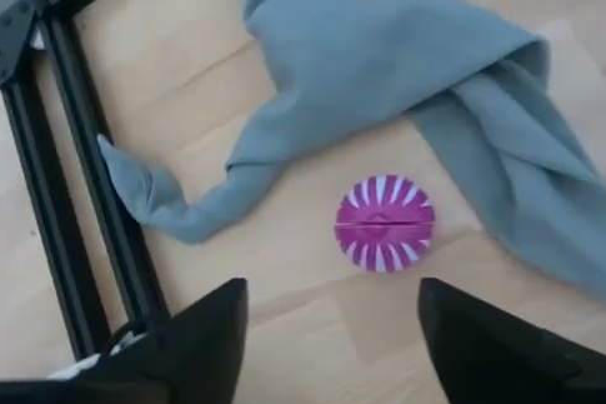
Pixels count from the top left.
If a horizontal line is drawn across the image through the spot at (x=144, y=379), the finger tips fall above it.
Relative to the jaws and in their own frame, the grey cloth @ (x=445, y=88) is 7.0 cm right, 5.2 cm up and 13.9 cm forward.
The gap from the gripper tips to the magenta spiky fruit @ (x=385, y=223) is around 10.7 cm.
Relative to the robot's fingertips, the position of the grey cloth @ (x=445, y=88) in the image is higher.
